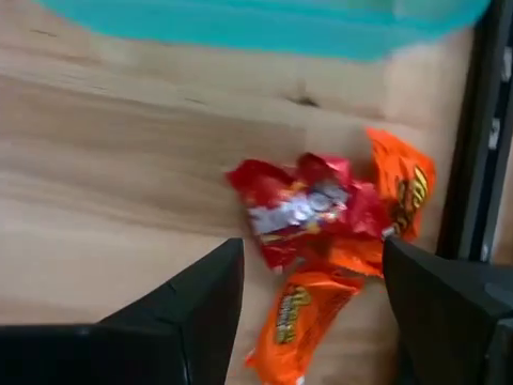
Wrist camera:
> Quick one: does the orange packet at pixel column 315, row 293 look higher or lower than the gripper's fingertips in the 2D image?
lower
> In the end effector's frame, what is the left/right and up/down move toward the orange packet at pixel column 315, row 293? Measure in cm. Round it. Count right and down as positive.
1, 6
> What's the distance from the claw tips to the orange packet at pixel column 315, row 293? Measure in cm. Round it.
8
